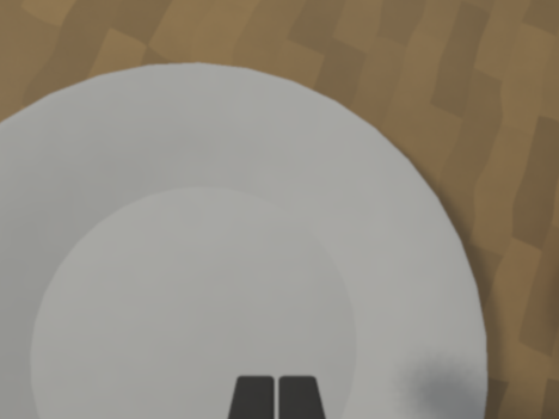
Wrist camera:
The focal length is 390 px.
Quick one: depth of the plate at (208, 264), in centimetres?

16.4 centimetres.

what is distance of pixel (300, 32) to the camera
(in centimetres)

19.2 centimetres.

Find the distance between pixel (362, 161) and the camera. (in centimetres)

16.8 centimetres.

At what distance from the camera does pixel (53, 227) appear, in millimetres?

154 millimetres.

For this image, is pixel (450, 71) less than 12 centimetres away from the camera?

No.

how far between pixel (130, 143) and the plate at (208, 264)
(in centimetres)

5.9 centimetres.

